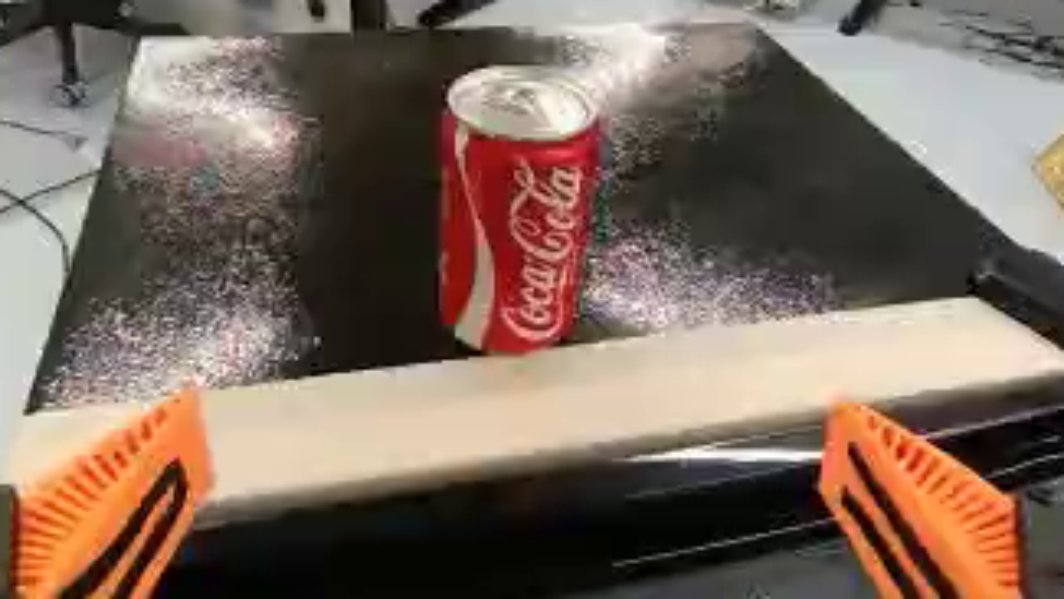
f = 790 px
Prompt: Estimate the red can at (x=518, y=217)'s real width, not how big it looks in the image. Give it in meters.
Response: about 0.057 meters

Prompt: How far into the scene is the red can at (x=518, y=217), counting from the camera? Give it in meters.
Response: about 0.280 meters

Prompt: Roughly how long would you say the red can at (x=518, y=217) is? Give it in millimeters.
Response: about 112 millimeters

